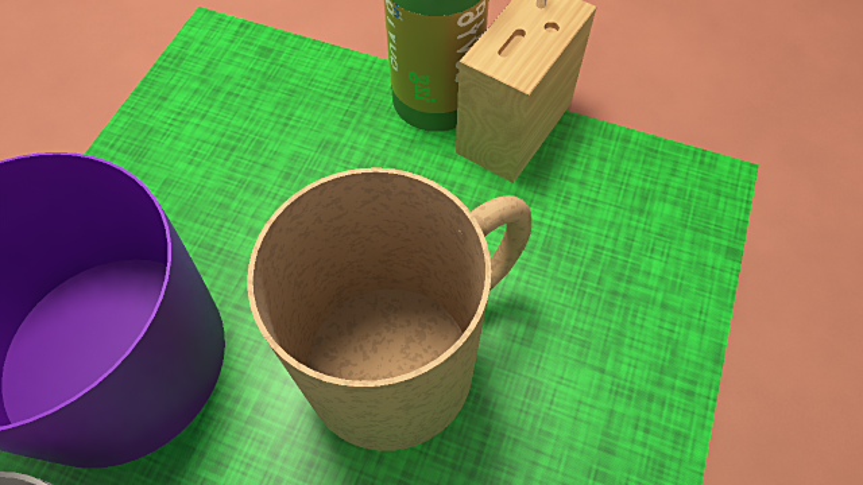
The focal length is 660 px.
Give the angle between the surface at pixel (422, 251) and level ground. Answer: 89°
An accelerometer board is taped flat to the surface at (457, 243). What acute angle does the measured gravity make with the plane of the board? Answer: 1°
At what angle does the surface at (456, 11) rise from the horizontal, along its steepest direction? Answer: 89°
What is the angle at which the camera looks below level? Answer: 61°
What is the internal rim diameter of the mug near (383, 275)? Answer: 2.9 in
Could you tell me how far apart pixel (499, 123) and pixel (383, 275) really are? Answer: 3.5 in
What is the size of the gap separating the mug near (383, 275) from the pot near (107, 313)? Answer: 1.2 in
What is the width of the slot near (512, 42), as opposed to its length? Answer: 0.2 in
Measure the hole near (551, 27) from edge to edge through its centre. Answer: 0.3 in
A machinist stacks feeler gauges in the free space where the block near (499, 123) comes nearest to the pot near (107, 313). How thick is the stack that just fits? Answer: 5.4 in
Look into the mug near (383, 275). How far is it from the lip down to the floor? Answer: 3.6 in
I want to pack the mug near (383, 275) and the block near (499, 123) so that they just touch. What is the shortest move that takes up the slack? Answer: 2.1 in
